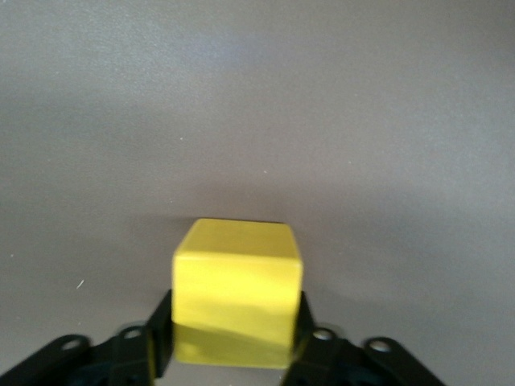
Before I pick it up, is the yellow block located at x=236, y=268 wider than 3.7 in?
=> No
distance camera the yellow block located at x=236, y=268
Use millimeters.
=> Around 120 mm
